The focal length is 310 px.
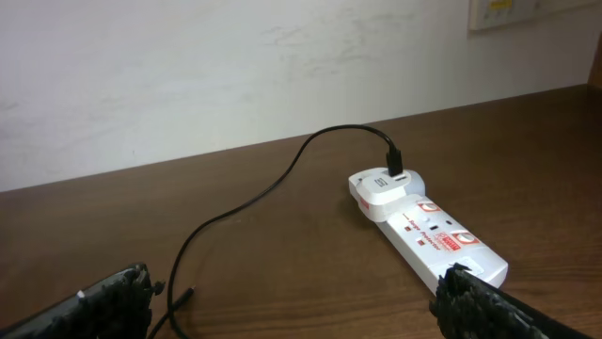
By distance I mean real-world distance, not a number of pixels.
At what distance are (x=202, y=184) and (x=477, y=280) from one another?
0.493 metres

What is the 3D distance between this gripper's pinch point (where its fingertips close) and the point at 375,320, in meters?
0.201

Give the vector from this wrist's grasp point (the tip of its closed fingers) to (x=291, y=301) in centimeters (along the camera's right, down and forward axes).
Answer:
(-0.7, 9.2, 19.6)

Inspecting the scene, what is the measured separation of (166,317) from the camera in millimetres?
300

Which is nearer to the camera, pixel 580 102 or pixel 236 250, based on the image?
pixel 236 250

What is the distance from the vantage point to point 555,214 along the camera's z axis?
0.324 m

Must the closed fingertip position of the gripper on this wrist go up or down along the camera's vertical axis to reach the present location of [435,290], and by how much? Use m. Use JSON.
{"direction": "down", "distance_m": 0.071}

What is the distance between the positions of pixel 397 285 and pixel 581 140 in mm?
376

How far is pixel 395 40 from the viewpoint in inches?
21.45

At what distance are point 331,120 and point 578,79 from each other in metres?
0.486

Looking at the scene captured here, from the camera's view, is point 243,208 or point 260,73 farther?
point 260,73

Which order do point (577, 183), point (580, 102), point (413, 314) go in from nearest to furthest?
point (413, 314) → point (577, 183) → point (580, 102)

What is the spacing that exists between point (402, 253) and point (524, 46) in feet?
1.651

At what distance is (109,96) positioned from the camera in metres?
0.574

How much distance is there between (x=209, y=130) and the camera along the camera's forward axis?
2.017 feet

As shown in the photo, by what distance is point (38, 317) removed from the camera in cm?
6.0

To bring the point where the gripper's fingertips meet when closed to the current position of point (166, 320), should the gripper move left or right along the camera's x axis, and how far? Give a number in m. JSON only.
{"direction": "left", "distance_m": 0.129}

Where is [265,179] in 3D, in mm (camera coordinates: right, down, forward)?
(-54, 18, 502)

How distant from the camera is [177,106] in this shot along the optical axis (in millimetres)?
589

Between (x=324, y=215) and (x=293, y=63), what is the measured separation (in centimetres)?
30.3

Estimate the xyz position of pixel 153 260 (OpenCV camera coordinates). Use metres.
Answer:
(-0.180, 0.114, 0.379)

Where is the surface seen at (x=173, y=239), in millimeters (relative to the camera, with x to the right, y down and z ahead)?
(-167, 95, 407)

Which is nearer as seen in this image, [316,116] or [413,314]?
[413,314]

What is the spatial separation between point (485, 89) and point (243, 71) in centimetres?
47.0

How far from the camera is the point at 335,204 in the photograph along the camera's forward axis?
1.341ft

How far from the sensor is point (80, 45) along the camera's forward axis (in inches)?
20.89

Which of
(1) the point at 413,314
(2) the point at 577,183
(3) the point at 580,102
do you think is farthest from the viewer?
(3) the point at 580,102
